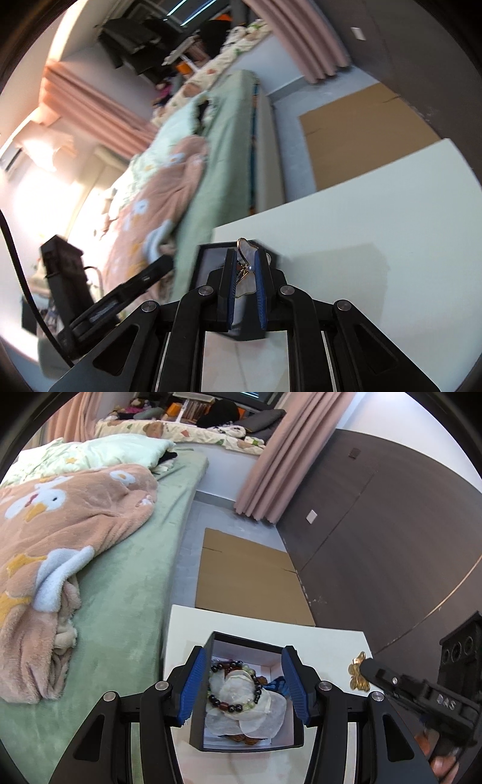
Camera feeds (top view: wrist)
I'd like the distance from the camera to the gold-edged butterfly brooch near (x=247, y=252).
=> 12.9cm.
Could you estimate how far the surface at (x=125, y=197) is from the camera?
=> 108.1cm.
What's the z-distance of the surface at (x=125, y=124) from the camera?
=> 149.4cm.
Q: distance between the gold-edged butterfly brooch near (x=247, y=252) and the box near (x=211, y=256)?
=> 15.5cm.
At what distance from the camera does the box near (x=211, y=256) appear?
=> 26.9cm.
